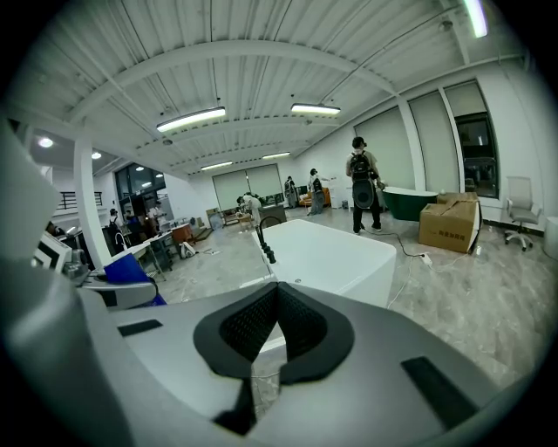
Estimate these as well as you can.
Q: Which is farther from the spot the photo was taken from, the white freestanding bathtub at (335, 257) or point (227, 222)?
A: In terms of distance to the camera, between the white freestanding bathtub at (335, 257) and point (227, 222) the larger belongs to point (227, 222).
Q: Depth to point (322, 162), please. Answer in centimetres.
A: The depth of point (322, 162) is 512.0cm.
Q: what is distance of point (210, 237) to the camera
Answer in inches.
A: From the lens, point (210, 237) is about 178.0in away.
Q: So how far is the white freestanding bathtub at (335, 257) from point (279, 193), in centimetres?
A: Between the white freestanding bathtub at (335, 257) and point (279, 193), the distance is 533.5cm.
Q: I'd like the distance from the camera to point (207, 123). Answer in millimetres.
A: Point (207, 123) lies at roughly 2363mm from the camera.
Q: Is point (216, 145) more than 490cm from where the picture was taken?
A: nope
